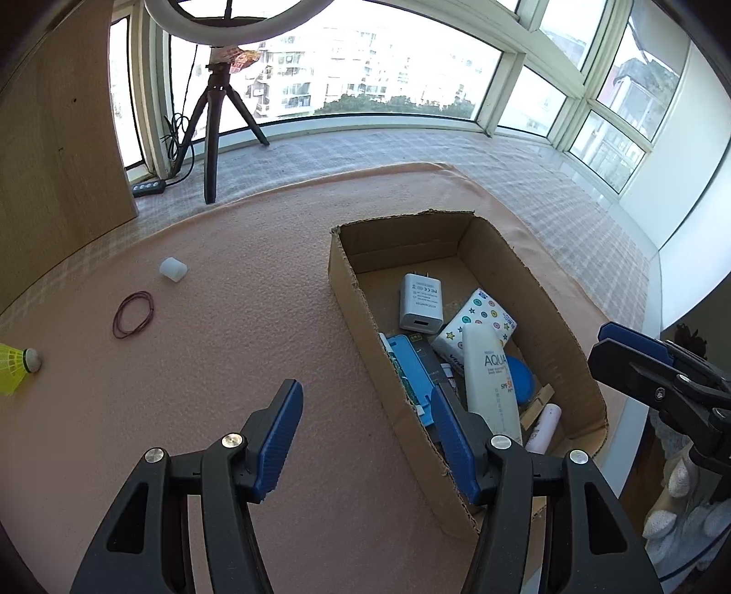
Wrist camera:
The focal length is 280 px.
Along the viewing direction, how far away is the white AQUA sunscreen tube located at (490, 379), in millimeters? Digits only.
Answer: 184
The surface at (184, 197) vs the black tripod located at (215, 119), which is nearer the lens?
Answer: black tripod located at (215, 119)
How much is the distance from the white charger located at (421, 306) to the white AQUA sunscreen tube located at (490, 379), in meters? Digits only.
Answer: 0.083
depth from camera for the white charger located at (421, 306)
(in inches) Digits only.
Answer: 9.1
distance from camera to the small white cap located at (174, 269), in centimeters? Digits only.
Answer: 23.4
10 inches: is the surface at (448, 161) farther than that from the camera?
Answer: Yes.
